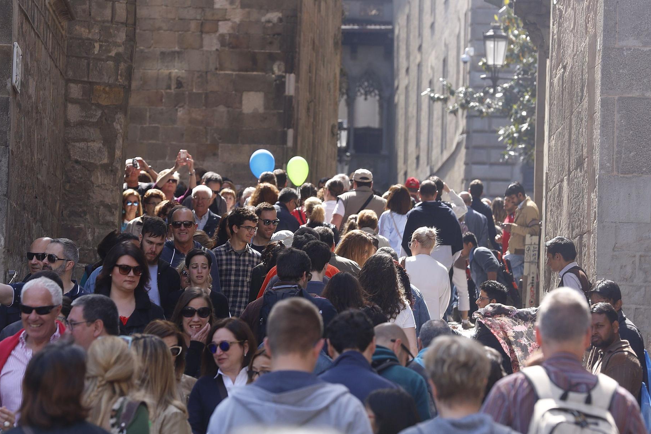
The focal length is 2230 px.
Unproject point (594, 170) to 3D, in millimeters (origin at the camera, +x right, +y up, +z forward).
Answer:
(2300, 393, 19058)

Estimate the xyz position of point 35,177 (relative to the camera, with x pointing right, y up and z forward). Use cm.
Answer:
(-255, 35, 1963)

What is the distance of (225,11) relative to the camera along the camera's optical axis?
125 ft

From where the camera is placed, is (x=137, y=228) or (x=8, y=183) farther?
(x=137, y=228)

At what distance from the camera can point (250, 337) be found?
39.7 feet

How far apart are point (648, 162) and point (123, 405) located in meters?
10.1

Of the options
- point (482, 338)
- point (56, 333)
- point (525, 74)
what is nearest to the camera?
point (56, 333)

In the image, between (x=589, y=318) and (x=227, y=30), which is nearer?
(x=589, y=318)

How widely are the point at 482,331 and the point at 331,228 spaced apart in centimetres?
702

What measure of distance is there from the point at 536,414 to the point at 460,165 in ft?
177

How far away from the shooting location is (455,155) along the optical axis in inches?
2549

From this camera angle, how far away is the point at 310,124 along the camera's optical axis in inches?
1650

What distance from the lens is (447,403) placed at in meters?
7.56

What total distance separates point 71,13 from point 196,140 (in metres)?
14.8

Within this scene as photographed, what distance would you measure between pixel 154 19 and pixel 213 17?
106 cm

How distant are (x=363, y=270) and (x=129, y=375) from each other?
5462mm

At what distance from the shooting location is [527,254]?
27.6 metres

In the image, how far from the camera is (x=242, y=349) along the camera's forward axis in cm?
1195

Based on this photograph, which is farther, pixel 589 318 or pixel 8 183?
pixel 8 183

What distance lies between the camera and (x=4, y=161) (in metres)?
16.3

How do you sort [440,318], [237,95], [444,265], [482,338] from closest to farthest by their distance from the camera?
[482,338]
[440,318]
[444,265]
[237,95]

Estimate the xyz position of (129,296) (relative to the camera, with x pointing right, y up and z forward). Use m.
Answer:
(-1.22, -0.49, 13.83)

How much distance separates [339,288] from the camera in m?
13.2
